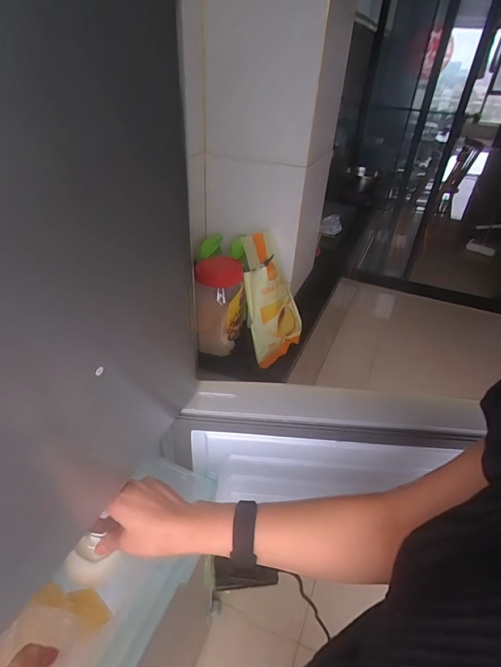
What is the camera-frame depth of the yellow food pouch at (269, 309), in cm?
94.7
